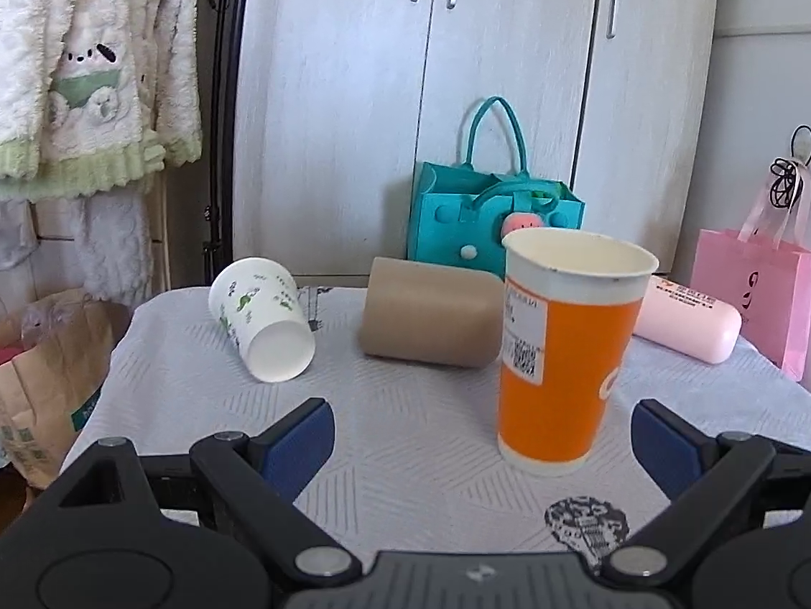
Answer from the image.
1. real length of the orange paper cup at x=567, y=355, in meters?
0.139 meters
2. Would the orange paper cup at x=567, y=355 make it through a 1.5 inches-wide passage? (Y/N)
N
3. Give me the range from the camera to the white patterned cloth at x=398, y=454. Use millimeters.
304 millimeters
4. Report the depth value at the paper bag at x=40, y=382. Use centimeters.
68.8 centimeters
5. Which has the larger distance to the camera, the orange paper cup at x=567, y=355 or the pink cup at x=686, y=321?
The pink cup
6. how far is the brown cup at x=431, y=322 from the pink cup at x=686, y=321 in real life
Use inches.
9.6 inches
